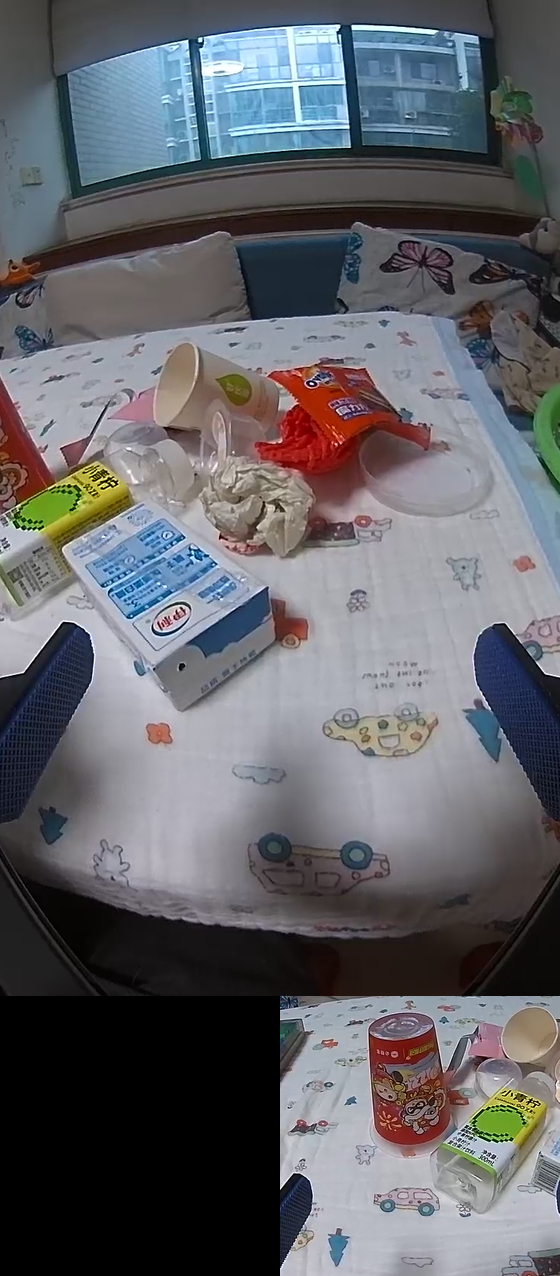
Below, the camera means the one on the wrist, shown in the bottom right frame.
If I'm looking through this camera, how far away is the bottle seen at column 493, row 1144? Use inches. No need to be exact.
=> About 9 inches
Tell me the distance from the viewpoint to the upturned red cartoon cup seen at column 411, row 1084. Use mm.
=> About 246 millimetres
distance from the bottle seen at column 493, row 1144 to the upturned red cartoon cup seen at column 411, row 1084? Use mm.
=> About 82 millimetres
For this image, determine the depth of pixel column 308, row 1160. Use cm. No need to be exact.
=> About 29 centimetres
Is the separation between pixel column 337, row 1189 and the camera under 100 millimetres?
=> Nope
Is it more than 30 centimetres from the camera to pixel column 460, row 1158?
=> Nope
